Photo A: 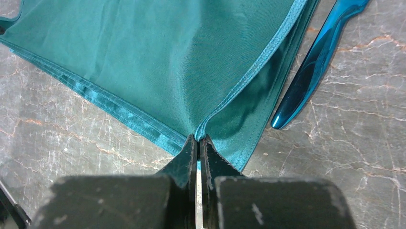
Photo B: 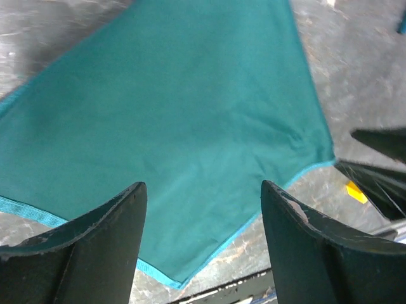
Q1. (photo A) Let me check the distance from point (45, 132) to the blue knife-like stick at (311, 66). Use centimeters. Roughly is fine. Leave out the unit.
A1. 39

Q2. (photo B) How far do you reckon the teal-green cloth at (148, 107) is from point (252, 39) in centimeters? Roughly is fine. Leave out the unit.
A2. 9

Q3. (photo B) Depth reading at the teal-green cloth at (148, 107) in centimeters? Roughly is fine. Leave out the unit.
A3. 19

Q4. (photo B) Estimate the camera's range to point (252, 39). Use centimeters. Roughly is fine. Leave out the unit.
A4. 21

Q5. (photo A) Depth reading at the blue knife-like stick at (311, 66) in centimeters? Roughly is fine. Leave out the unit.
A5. 16

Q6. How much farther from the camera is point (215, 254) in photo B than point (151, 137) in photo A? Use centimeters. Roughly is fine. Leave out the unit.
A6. 8

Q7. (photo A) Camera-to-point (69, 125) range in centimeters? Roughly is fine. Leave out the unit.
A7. 31

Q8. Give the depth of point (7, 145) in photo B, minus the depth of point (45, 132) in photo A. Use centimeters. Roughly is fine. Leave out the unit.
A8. -18

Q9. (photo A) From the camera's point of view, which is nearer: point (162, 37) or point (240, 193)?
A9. point (240, 193)

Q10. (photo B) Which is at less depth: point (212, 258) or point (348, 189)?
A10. point (212, 258)

